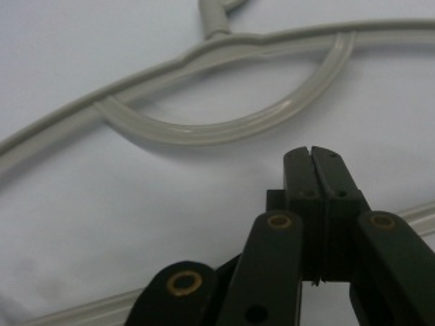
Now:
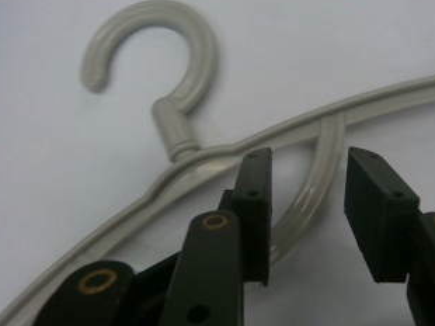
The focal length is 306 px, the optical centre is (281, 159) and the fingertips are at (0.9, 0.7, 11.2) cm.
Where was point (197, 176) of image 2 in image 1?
[224, 56]
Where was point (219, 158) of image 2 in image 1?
[247, 45]
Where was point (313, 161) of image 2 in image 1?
[313, 74]
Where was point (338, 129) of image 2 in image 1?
[347, 48]
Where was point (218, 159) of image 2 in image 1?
[246, 46]
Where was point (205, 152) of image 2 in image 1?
[236, 36]
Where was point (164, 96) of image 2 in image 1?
out of view
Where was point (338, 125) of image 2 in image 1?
[349, 44]
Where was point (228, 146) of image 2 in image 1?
[257, 36]
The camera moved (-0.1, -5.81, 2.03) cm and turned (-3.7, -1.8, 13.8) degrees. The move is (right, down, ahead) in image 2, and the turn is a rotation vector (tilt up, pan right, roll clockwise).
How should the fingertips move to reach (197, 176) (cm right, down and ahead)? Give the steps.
Same point in image 1: (224, 56)
Lens distortion: small
Corrected for the turn = (224, 56) rotated by (3.7, 1.8, -13.8) degrees = (207, 50)
Parallax in y = 50 - 176 = -126 px
Pixels from centre = 50 - 159 = -109 px
Depth = (focal length × move down - pixels from centre × move ahead) / parallax = (306 × (-5.81) - (-109) × 2.03) / (-126) = (-1777.86 - (-221.27)) / (-126) = -1556.59 / (-126) = 12.4 cm
Right of the camera = (x - centre x) × depth / focal length = (197 - 281) × 12.4 / 306 = -3.4 cm
Down from the camera = (y - centre y) × depth / focal length = (176 - 159) × 12.4 / 306 = 0.7 cm
From the fingertips = (right, down, depth) - fingertips = (-3.4, 0.7, 12.4) - (0.9, 0.7, 11.2) = (-4.3, 0.0, 1.2) cm
If I closed now, would that point be between the fingertips? maybe
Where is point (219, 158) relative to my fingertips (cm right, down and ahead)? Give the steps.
Same point in image 1: (247, 45)
Lens distortion: small
Corrected for the turn = (247, 45) rotated by (3.7, 1.8, -13.8) degrees = (227, 33)
Parallax in y = 33 - 158 = -125 px
Pixels from centre = 33 - 159 = -126 px
Depth = (focal length × move down - pixels from centre × move ahead) / parallax = (306 × (-5.81) - (-126) × 2.03) / (-125) = (-1777.86 - (-255.78)) / (-125) = -1522.08 / (-125) = 12.2 cm
Right of the camera = (x - centre x) × depth / focal length = (219 - 281) × 12.2 / 306 = -2.5 cm
Down from the camera = (y - centre y) × depth / focal length = (158 - 159) × 12.2 / 306 = 0.0 cm
From the fingertips = (right, down, depth) - fingertips = (-2.5, 0.0, 12.2) - (0.9, 0.7, 11.2) = (-3.4, -0.7, 1.0) cm
If I closed now, would that point be between the fingertips? maybe
